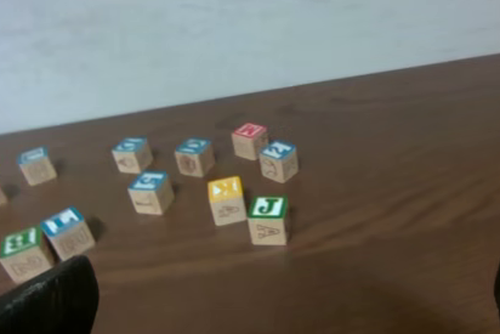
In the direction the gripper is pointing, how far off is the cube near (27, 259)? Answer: about 18.1 cm
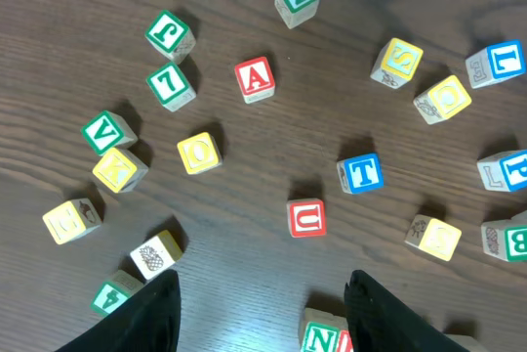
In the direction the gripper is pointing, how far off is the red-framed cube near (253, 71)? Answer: about 22.0 cm
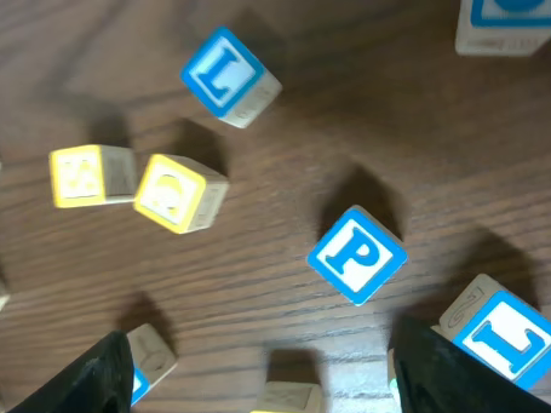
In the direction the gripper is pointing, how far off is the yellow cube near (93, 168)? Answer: about 11.7 cm
